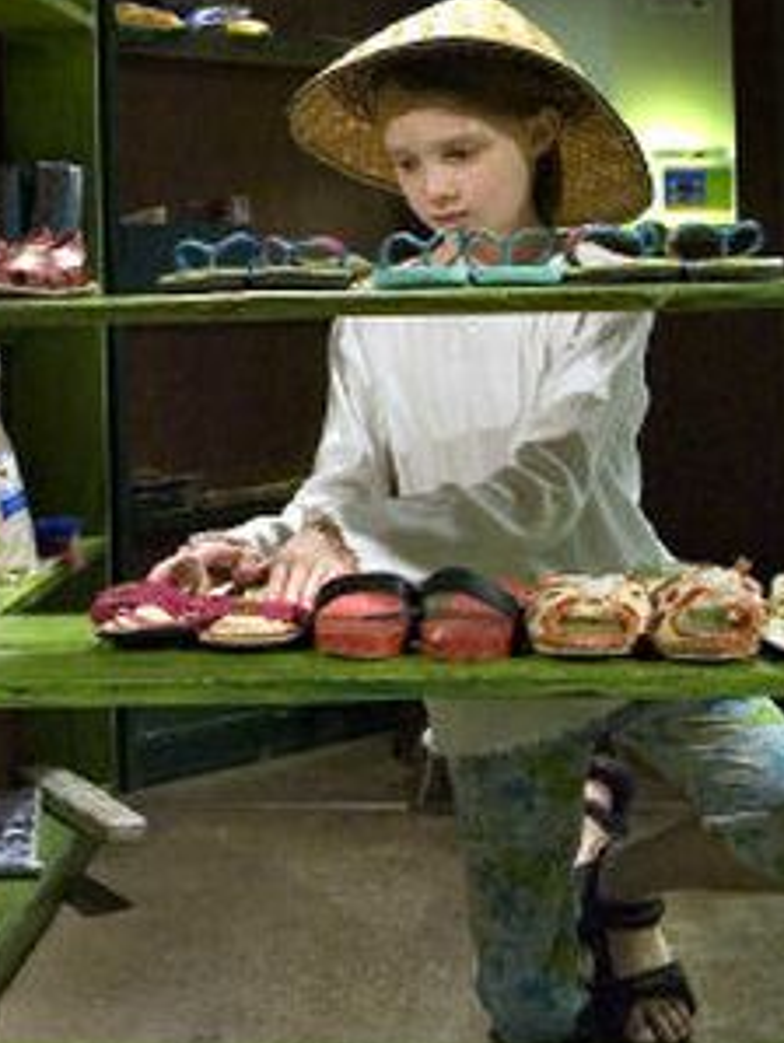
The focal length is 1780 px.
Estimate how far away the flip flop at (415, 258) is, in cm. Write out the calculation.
Edge pixels: (376, 264), (470, 263)
True size: about 9.8 cm
Apparent size = sqrt((470 - 376)^2 + (264 - 263)^2) = 94 px
Depth = focal length * true size / apparent size = 1780 * 9.8 / 94 = 185.6 cm
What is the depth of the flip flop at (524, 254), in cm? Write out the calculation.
Edge pixels: (467, 261), (569, 255)
True size: about 11.4 cm
Apparent size = sqrt((569 - 467)^2 + (261 - 255)^2) = 102 px
Depth = focal length * true size / apparent size = 1780 * 11.4 / 102 = 198.9 cm
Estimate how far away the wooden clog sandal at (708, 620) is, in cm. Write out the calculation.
Edge pixels: (651, 614), (767, 614)
True size: about 11.2 cm
Apparent size = 767 - 651 = 116 px
Depth = focal length * true size / apparent size = 1780 * 11.2 / 116 = 171.9 cm
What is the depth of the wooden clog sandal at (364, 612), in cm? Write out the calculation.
Edge pixels: (312, 618), (416, 618)
True size: about 10.3 cm
Apparent size = 416 - 312 = 104 px
Depth = focal length * true size / apparent size = 1780 * 10.3 / 104 = 176.3 cm
